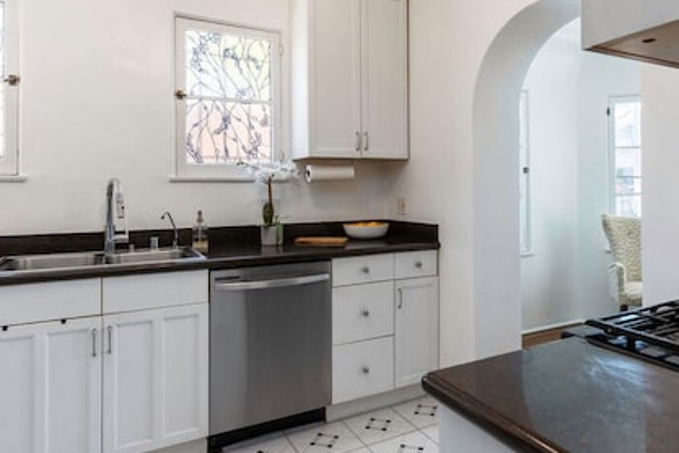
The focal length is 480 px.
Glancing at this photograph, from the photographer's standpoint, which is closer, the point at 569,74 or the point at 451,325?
the point at 451,325

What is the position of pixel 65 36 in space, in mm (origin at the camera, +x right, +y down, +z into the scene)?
(-1400, -988, 2532)

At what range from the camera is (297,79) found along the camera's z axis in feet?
9.57

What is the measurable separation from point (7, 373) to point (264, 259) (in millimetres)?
1040

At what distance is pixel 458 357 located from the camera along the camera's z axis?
270 centimetres

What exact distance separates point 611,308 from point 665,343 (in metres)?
3.67

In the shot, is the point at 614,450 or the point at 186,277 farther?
the point at 186,277

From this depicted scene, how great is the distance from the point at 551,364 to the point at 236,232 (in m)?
2.30

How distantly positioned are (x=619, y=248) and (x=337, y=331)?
2.39 metres

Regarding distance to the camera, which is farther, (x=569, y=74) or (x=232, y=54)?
(x=569, y=74)

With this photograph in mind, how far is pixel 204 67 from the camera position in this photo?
285 cm

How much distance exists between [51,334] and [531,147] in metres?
3.46

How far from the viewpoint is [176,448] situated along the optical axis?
7.65ft

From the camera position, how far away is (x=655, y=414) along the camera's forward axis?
2.25 feet

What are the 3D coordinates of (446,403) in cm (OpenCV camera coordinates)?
(19, 30, 83)

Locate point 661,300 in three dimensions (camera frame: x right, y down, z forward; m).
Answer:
(1.11, 0.25, 1.57)

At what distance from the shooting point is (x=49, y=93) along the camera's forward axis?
2.53 meters

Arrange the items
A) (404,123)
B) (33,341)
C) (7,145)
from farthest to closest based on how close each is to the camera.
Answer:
(404,123)
(7,145)
(33,341)

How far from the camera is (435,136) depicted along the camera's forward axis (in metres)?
2.80

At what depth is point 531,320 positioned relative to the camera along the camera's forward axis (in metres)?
3.95

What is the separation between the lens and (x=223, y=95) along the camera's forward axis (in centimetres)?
291

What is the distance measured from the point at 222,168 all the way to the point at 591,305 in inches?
132

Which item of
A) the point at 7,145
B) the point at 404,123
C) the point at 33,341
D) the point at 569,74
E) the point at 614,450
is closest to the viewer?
the point at 614,450
